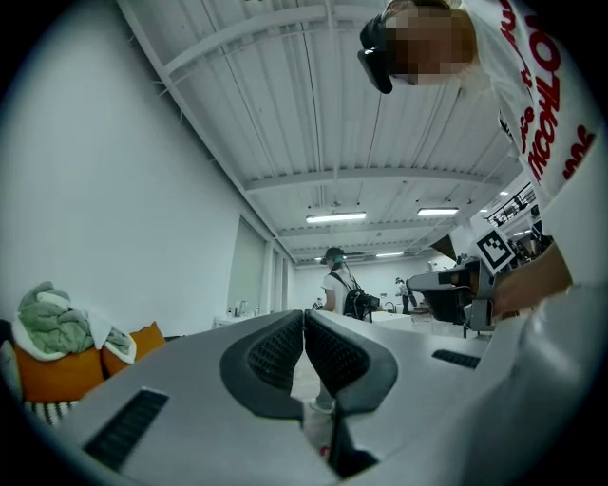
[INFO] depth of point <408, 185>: 2.463 m.
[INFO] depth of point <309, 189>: 2.672 m.
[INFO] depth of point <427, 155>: 1.739 m.
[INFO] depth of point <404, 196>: 2.801 m.
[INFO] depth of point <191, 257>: 1.368 m.
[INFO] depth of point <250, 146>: 1.773 m.
